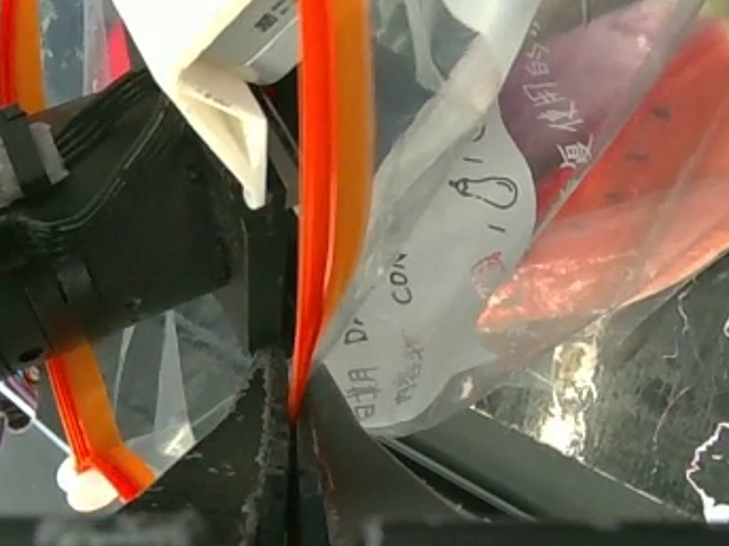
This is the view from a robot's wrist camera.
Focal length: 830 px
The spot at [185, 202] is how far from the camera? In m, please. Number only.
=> 0.183
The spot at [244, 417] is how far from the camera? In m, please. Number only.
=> 0.107
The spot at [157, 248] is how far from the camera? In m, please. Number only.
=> 0.183
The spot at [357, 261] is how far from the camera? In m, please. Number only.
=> 0.121
